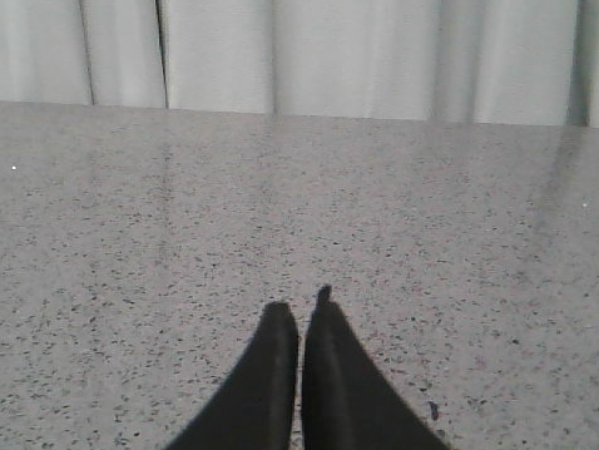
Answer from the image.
(1) Figure out whether point column 333, row 321 or point column 481, row 305 is nearer the camera.
Solution: point column 333, row 321
(2) What's the z-distance of point column 305, row 179 from the camera? Round it.
Solution: 45 centimetres
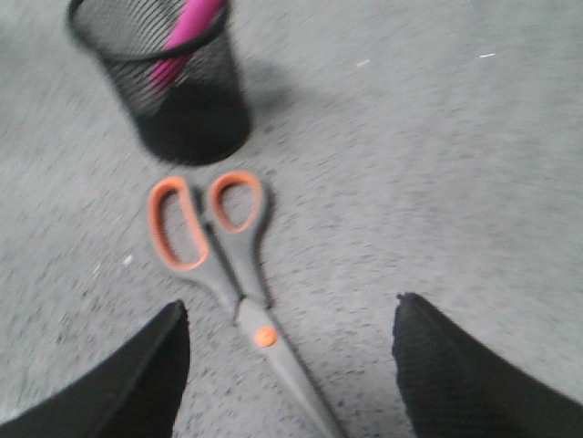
(3) Figure out whether point column 6, row 119 or point column 132, row 326 is nearer the camera.
Solution: point column 132, row 326
(4) What's the z-distance of point column 209, row 64 from the camera? Round it.
Solution: 25 centimetres
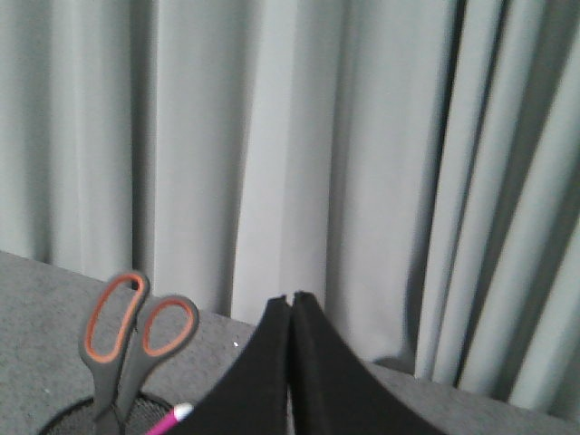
(5) Figure out whether point column 194, row 239 or point column 409, row 87 is nearer the camera.
Solution: point column 409, row 87
(6) What's the z-distance of point column 453, row 72 from the camera? Round it.
Solution: 45 centimetres
